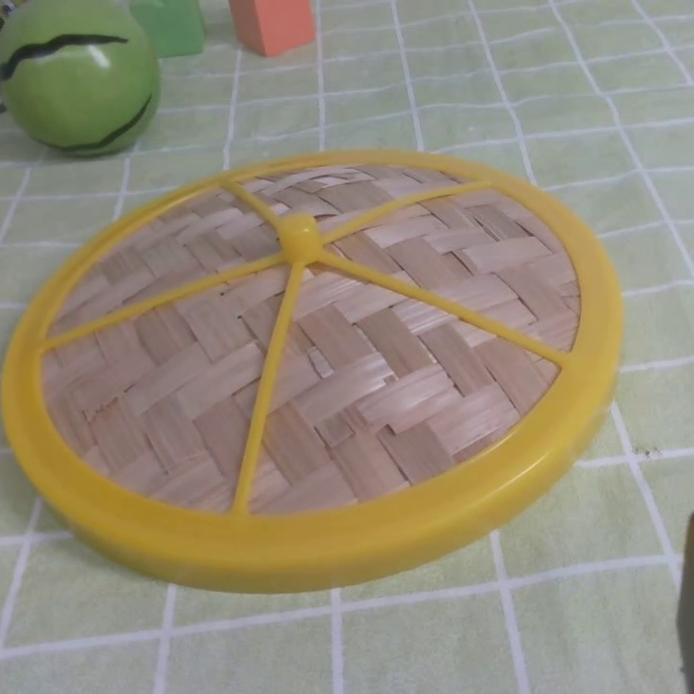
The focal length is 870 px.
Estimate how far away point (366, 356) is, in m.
0.297
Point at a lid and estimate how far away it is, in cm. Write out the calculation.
Location: (316, 333)
Edges: (38, 378), (619, 309)
Size in pixels = √((619 - 38)² + (378 - 309)²) = 585 px
Actual size ≈ 20.7 cm
Distance from the camera = focal length · actual size / size in pixels = 870 · 20.7 / 585 = 30.8 cm
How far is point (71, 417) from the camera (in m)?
0.294
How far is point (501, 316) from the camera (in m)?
0.308
